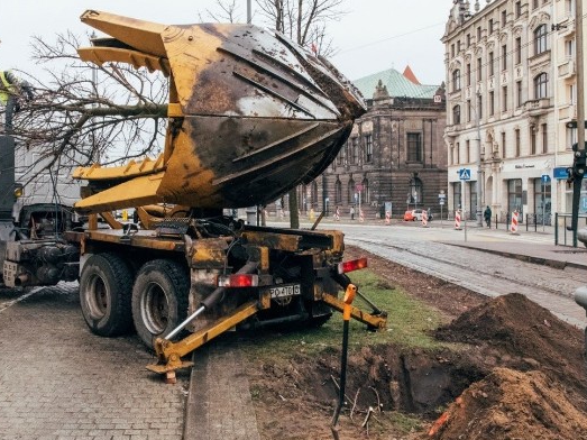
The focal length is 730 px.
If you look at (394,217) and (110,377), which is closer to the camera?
(110,377)

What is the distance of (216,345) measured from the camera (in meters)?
8.18

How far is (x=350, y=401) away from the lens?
263 inches

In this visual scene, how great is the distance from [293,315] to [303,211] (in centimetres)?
6707

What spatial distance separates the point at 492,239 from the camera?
108ft

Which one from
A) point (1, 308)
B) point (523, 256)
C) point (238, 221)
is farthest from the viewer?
point (523, 256)

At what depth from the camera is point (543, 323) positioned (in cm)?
845

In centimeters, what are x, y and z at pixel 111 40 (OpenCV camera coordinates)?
(-213, -209, 865)

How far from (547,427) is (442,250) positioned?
21595 millimetres

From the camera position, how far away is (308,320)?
28.4 ft

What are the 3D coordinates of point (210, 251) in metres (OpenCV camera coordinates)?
(-0.84, 0.32, 7.38)

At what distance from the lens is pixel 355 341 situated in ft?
25.9

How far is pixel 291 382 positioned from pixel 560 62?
155 feet

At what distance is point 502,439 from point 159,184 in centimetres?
500

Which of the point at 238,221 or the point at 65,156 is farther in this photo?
the point at 65,156

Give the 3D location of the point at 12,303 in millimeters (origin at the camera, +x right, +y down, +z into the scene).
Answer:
(-4781, 1427, 12460)

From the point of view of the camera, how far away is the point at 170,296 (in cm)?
773

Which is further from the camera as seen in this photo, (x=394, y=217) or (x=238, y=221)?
(x=394, y=217)

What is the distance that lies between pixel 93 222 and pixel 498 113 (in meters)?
54.0

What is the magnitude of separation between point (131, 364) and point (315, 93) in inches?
138

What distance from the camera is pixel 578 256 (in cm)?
2285

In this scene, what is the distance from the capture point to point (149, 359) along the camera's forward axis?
808 centimetres

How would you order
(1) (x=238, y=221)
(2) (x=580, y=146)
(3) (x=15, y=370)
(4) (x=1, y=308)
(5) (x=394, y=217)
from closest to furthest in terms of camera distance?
(2) (x=580, y=146)
(3) (x=15, y=370)
(1) (x=238, y=221)
(4) (x=1, y=308)
(5) (x=394, y=217)
